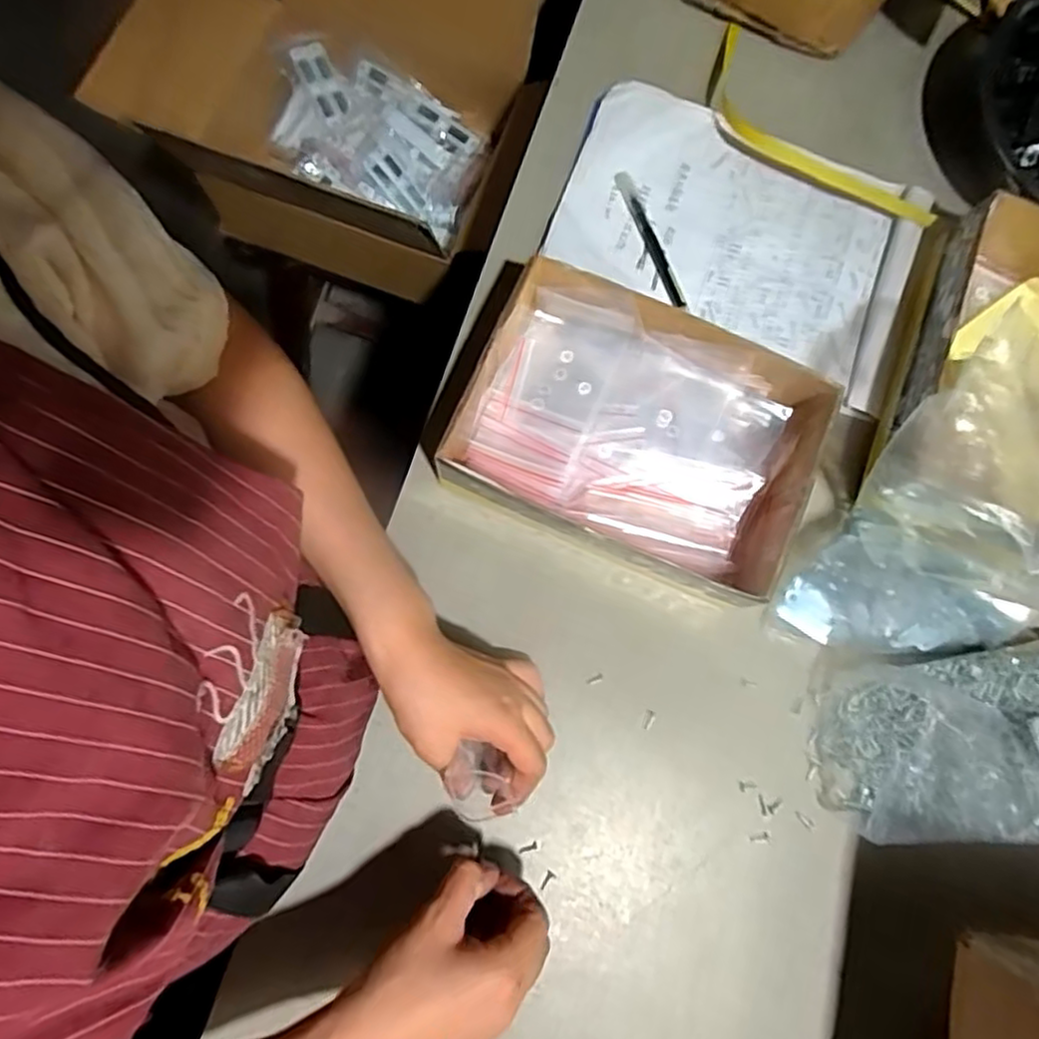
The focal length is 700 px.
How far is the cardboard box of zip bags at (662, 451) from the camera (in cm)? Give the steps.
Edge pixels: (458, 358), (805, 508)
True span ~ 28.0 cm
Span in pixels = sqrt((805 - 458)**2 + (508 - 358)**2) = 378 px
Distance = focal length * true span / span in pixels = 700 * 28.0 / 378 = 51.9 cm
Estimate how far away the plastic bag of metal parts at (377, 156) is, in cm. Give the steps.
Edge pixels: (283, 69), (478, 173)
True span ~ 26.9 cm
Span in pixels = sqrt((478 - 283)**2 + (173 - 69)**2) = 221 px
Distance = focal length * true span / span in pixels = 700 * 26.9 / 221 = 85.2 cm
